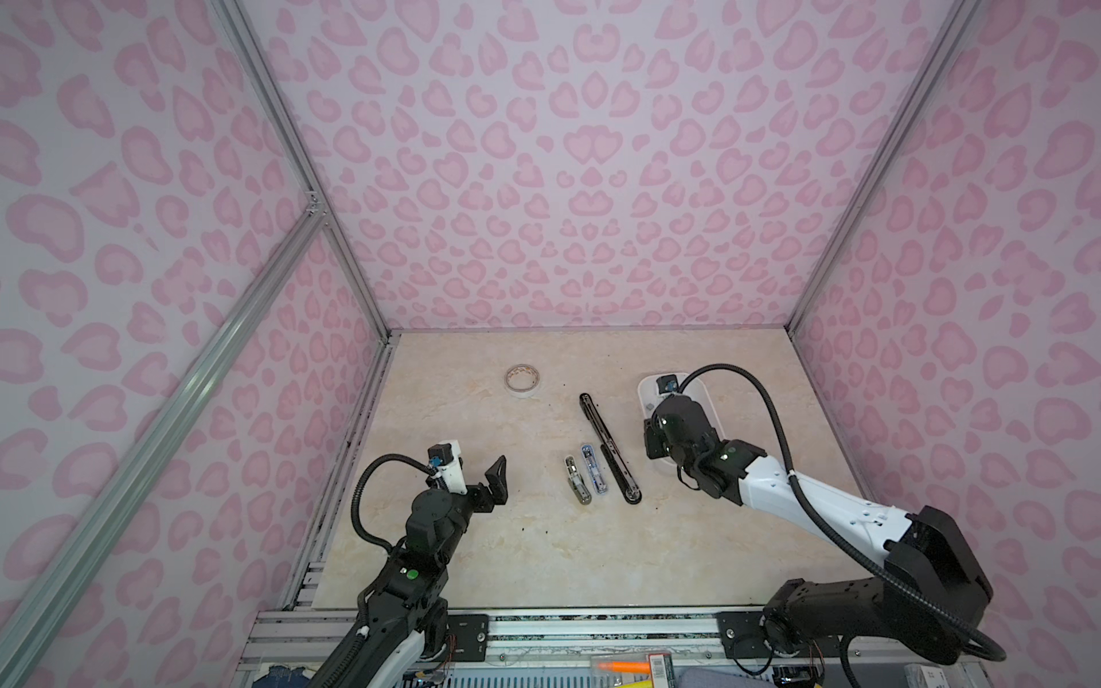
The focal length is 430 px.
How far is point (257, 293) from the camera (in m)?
0.75
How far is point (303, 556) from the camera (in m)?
0.89
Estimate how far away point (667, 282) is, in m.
1.15
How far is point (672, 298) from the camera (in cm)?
119.0
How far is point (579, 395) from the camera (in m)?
1.06
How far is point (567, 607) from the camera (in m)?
0.79
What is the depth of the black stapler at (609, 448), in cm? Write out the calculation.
Real size: about 28.8 cm
Edge pixels: (581, 393), (637, 504)
Size in pixels = sqrt((637 - 581)^2 + (504 - 393)^2) = 124 px
Distance = focal length * real size / size in pixels = 430 * 28.8 / 124 = 99.9 cm
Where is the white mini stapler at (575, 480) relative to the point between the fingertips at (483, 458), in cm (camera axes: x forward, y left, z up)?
9.6, -17.9, -6.6
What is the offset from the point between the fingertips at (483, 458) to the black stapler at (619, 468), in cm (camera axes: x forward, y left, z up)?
11.3, -27.5, -4.4
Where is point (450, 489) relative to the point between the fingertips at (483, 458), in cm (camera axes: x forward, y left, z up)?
-8.9, 3.9, -3.3
